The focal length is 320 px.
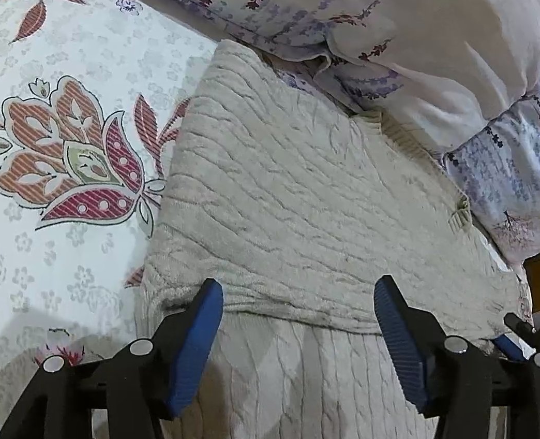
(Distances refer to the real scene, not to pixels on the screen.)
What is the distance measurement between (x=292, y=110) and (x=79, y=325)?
0.602 feet

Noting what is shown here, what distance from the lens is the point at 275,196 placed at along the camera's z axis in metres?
0.173

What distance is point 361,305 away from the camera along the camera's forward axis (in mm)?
181

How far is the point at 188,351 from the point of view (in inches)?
3.17

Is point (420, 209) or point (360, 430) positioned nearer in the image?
point (360, 430)

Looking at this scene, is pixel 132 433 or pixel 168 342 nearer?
pixel 132 433

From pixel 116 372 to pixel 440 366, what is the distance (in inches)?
3.19

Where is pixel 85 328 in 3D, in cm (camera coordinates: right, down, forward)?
(-6.7, 4.0, 9.7)

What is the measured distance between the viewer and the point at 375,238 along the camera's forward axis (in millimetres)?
219

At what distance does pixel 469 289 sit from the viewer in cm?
30.1

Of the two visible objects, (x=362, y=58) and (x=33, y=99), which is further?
(x=362, y=58)

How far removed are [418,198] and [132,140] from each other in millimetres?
272

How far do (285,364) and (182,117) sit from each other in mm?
138

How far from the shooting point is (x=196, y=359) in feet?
0.276

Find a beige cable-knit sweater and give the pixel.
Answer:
(301, 198)

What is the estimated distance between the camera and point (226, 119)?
0.165m

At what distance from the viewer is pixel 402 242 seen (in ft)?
0.793

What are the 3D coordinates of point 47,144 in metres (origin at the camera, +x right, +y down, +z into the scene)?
(-0.097, -0.030, 0.110)
